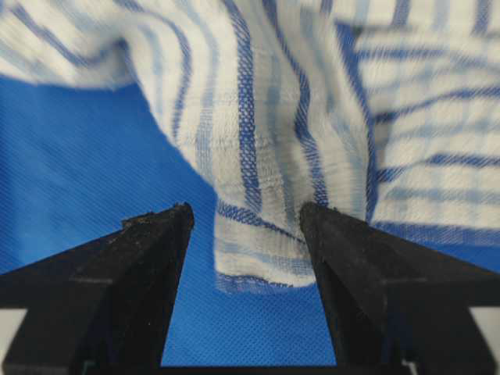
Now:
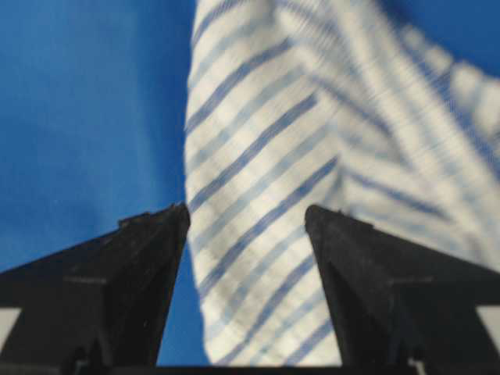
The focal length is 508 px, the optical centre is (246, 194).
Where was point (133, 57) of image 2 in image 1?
out of view
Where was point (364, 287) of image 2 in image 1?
on the gripper
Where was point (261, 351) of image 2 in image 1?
out of view
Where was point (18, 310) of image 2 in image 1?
on the gripper
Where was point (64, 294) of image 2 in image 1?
on the gripper
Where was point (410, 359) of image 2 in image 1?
on the gripper
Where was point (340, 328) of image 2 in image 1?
on the gripper
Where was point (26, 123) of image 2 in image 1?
out of view
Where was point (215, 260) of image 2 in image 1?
hidden
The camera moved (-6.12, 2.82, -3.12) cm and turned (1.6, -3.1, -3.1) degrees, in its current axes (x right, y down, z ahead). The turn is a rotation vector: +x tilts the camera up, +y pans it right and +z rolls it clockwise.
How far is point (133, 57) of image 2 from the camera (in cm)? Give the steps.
Same point in image 1: out of view, so can't triangulate
Depth by eye ≈ 23.6 cm
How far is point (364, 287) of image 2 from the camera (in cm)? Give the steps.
Same point in image 1: it moves with the camera, so can't triangulate
Depth by eye ≈ 10.2 cm
